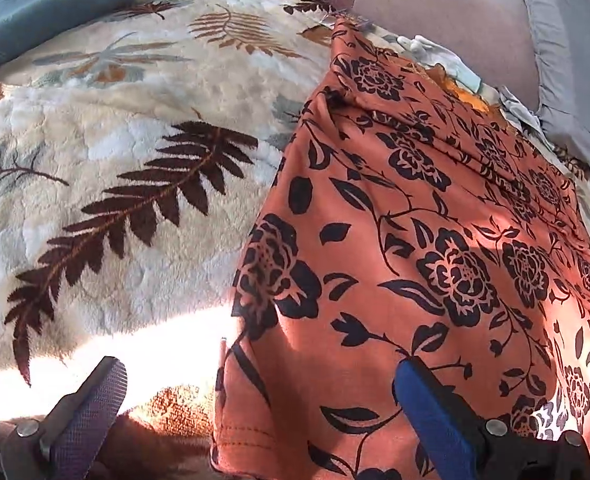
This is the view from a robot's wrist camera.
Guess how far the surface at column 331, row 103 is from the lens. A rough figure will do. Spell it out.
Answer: Eleven inches.
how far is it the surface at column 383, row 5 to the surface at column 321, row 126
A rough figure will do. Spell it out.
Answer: Eighteen inches.
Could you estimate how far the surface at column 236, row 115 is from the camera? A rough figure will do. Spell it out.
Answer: Ten inches.
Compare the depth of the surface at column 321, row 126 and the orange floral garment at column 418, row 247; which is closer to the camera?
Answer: The orange floral garment at column 418, row 247.
